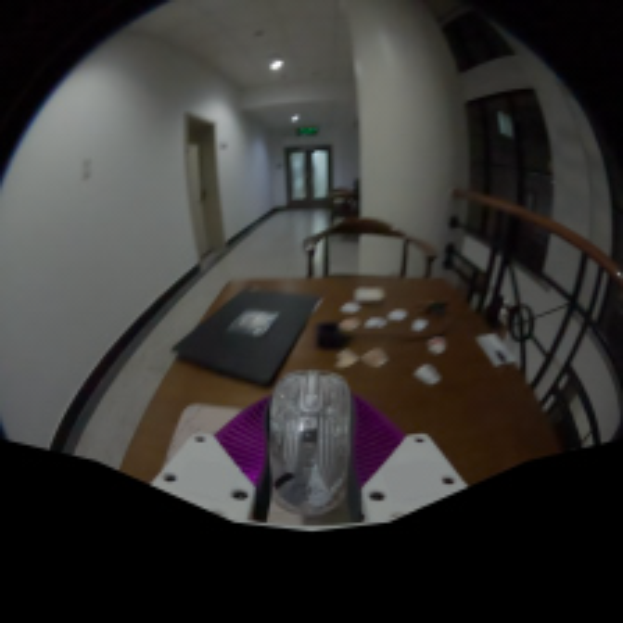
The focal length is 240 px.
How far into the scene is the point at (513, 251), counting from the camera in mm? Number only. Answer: 810
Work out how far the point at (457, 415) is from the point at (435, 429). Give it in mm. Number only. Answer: 49
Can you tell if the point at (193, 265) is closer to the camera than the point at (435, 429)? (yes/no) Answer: No
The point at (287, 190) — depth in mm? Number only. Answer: 6368
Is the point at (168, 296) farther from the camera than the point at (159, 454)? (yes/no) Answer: Yes
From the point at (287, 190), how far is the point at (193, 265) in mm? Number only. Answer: 4721
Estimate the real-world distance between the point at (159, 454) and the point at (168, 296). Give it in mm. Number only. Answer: 2384
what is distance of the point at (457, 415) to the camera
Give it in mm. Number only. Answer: 299
